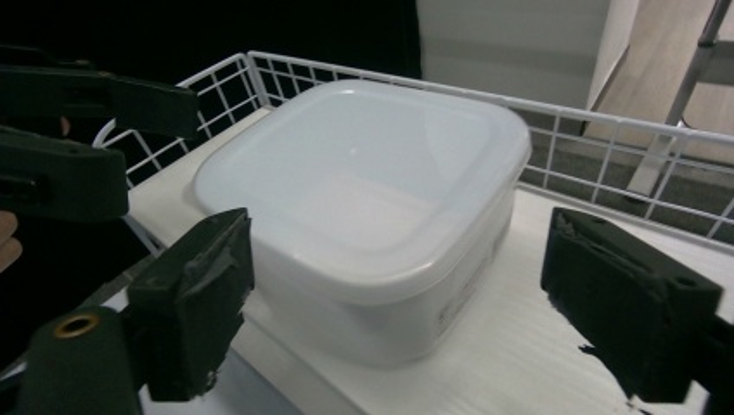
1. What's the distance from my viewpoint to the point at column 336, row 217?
14.3 centimeters.
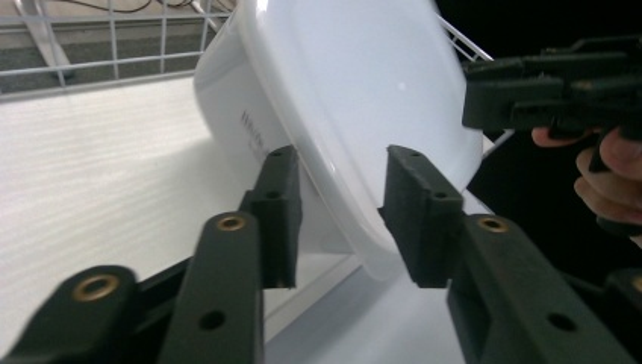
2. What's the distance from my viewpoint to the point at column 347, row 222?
13.0 centimeters.
